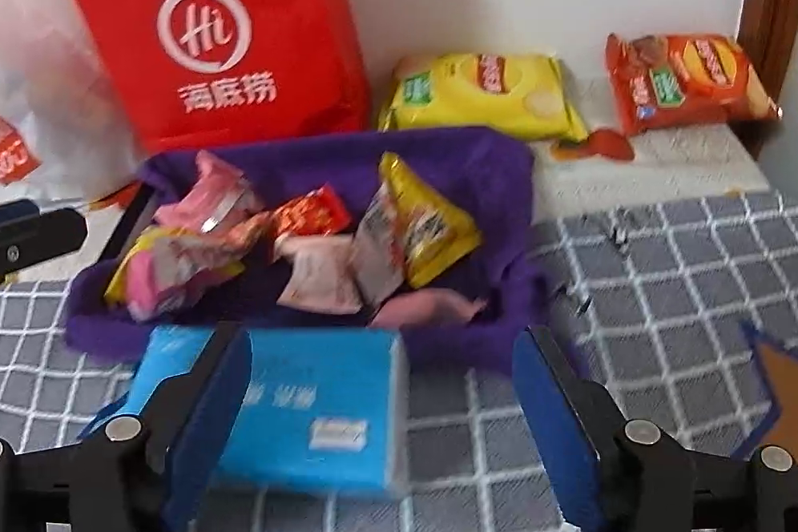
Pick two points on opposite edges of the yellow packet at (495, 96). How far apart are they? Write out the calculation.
Actual size ≈ 16.5 cm
Edge pixels: (393, 94), (567, 99)
Apparent size = √((567 - 393)² + (99 - 94)²) = 174 px
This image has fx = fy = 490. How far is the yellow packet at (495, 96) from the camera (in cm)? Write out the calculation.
Distance = focal length · actual size / apparent size = 490 · 16.5 / 174 = 46.5 cm
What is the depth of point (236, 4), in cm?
36.4
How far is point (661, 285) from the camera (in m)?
0.303
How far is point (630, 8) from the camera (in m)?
0.458
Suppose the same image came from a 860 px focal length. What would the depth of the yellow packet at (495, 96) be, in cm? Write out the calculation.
Distance = focal length · actual size / apparent size = 860 · 16.5 / 174 = 81.6 cm
